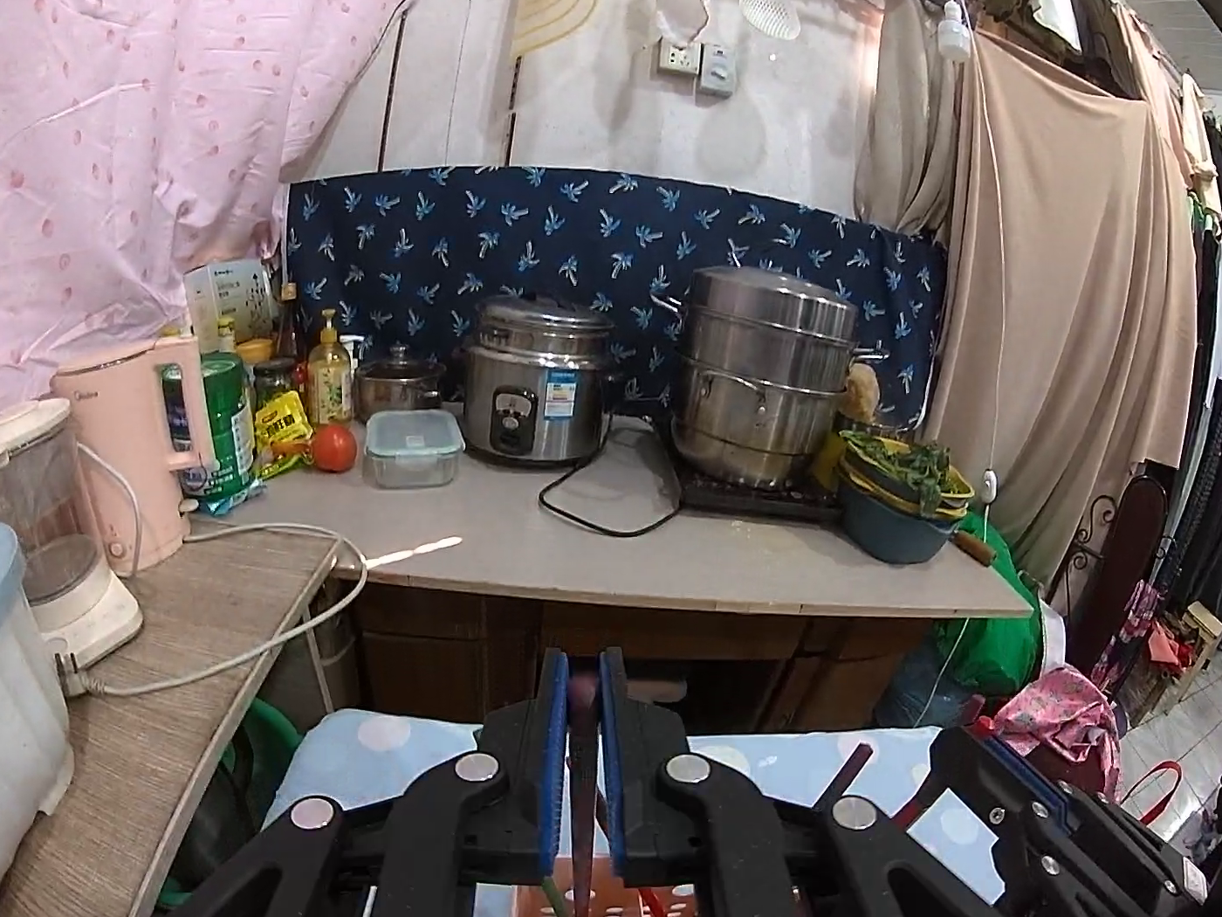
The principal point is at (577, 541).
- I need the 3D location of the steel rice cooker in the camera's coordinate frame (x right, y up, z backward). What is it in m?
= [-0.064, 0.195, -0.801]
